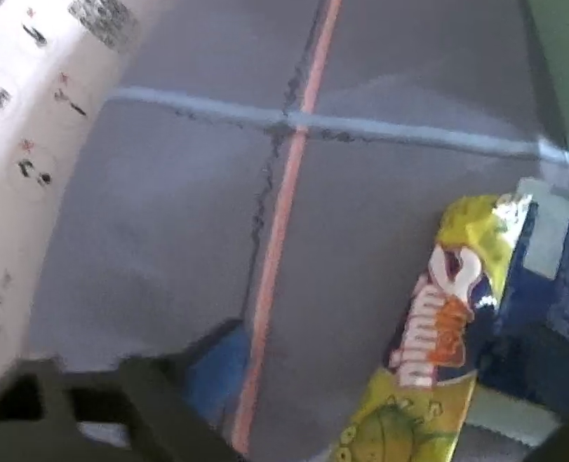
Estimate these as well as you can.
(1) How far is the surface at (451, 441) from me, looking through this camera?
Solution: About 12.3 centimeters
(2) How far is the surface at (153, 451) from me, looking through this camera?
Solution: About 7.4 centimeters
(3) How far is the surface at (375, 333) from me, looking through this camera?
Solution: About 17.6 centimeters
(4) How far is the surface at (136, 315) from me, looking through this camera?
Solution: About 18.3 centimeters
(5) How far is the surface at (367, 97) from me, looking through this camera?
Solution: About 22.9 centimeters
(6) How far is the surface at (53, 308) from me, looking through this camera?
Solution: About 18.6 centimeters
